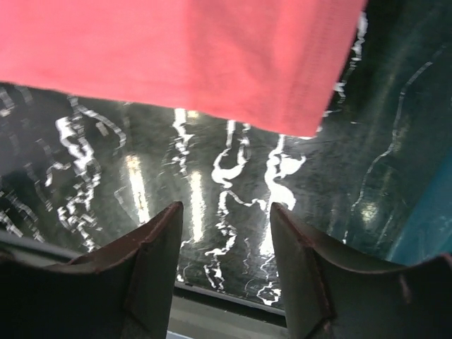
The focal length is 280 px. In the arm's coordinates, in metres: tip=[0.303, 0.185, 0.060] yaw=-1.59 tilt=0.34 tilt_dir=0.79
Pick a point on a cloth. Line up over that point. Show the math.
Cloth: at (259, 63)
Spot straight below the gripper: (245, 154)
Error right in the picture ~ 0.006 m
Error up in the picture ~ 0.063 m
Picture right, in the arm's axes = (cos(yaw), sin(yaw)) = (cos(-1.59), sin(-1.59)) = (-0.019, -1.000)
Picture up, in the arm's axes = (-sin(yaw), cos(yaw)) = (1.000, -0.019)
Move = error right * picture right + error up * picture up = 0.006 * (-0.019, -1.000) + 0.063 * (1.000, -0.019) = (0.063, -0.007) m
Target = tip + move = (0.303, 0.185) + (0.063, -0.007) = (0.366, 0.178) m
Length of the move = sqrt(0.063**2 + (-0.007)**2) = 0.063 m
Lined up before moving (within 0.02 m)? 0.063 >= 0.02, so no
